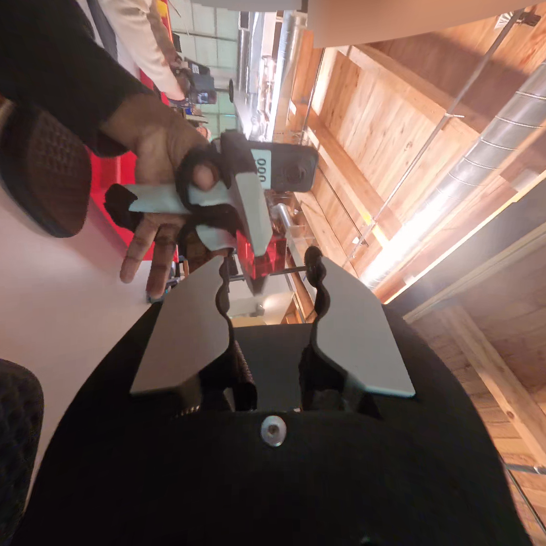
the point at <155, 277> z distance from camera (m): 0.186
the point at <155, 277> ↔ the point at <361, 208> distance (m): 3.412
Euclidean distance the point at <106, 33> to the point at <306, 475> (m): 1.031
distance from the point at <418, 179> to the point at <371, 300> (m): 3.333
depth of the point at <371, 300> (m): 0.094
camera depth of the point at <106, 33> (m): 0.635
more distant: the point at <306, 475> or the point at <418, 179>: point at <418, 179>
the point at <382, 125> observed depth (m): 3.135
